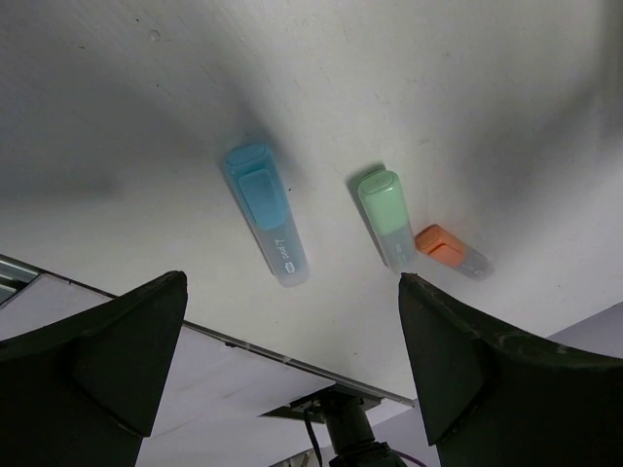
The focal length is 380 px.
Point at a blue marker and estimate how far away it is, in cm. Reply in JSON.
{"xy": [251, 172], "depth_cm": 17.4}
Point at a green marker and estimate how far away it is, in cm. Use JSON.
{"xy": [382, 197], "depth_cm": 21.1}
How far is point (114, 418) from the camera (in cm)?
9.5
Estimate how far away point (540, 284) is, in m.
0.450
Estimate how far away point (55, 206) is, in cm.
17.5
